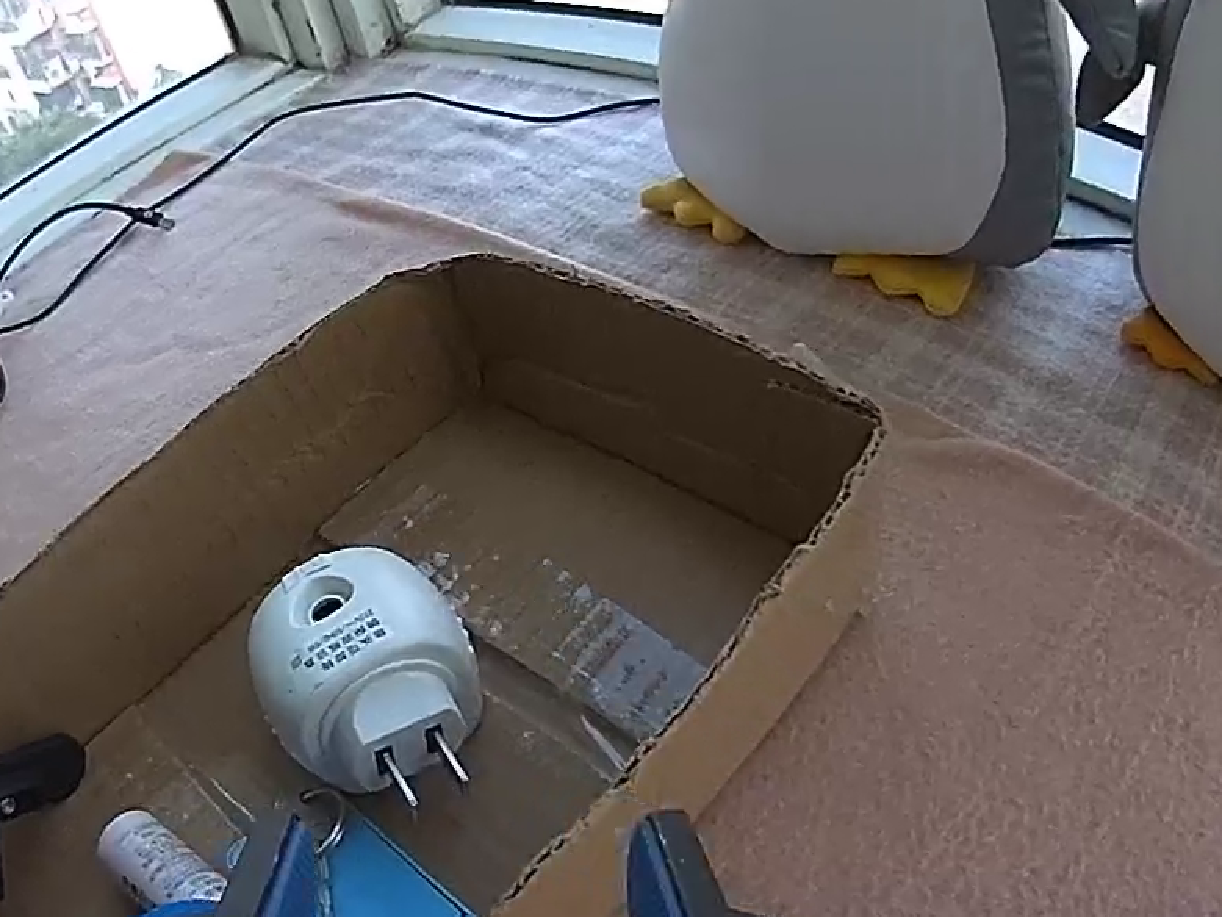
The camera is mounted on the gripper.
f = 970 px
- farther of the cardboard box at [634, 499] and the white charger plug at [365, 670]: the cardboard box
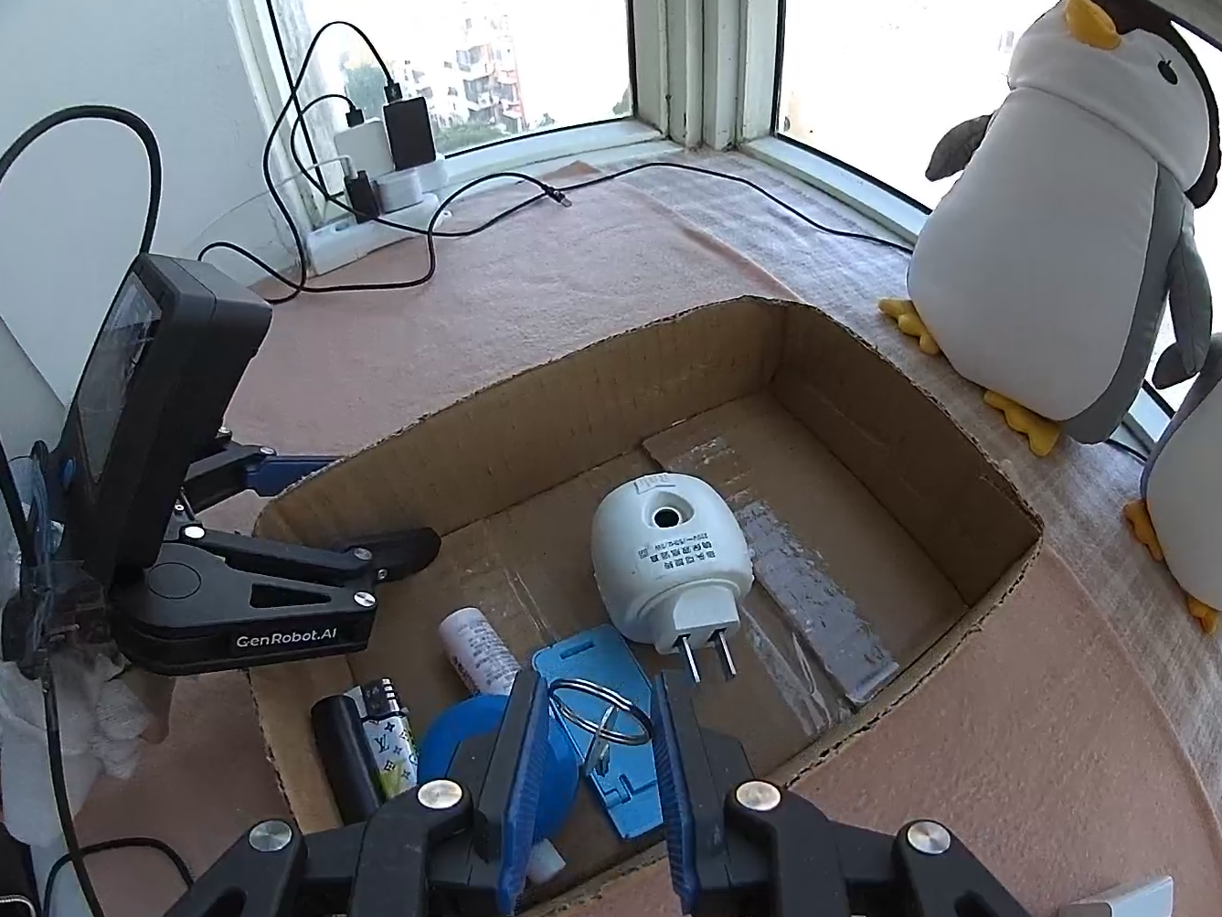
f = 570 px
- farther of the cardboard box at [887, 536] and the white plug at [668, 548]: the cardboard box
